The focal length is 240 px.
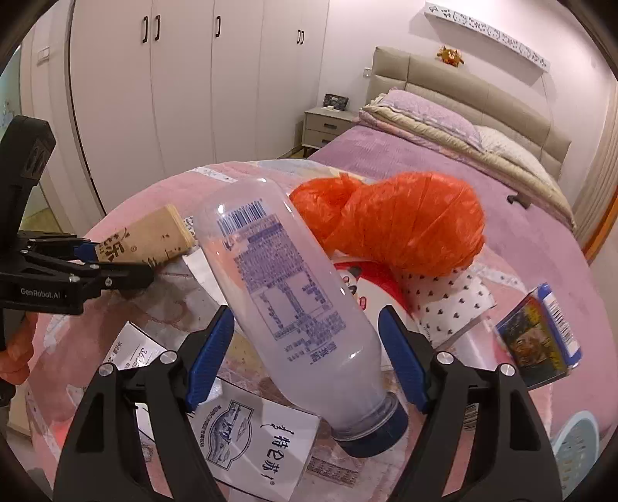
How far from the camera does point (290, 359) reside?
0.095 metres

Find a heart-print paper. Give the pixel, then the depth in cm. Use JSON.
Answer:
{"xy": [452, 305], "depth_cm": 11.5}

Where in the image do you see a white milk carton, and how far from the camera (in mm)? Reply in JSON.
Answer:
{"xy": [251, 436], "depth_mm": 83}

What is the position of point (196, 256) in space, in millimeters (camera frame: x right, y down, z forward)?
(-76, 3, 150)

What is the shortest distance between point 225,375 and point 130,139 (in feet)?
3.351

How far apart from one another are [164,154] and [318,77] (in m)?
1.685

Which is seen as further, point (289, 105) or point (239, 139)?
point (289, 105)

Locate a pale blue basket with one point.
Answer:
(576,452)

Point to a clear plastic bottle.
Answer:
(294, 309)

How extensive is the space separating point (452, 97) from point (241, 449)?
6.931 feet

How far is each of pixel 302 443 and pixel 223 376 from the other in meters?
0.074

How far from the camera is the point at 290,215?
0.120m

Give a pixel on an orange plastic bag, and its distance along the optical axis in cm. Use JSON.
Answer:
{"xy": [398, 224], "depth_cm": 10.8}

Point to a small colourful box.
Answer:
(537, 332)

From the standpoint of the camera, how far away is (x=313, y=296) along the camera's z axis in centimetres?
10.4

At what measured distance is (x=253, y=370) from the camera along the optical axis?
140mm

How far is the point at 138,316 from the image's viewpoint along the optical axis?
154mm

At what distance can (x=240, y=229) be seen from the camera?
11.2cm

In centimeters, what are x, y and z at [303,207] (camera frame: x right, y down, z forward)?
(-0.3, -2.6, 13.9)

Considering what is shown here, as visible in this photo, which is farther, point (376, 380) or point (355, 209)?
point (355, 209)

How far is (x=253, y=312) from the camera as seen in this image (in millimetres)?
102

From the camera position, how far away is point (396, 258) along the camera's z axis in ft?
0.389

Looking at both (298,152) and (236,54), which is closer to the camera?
(236,54)
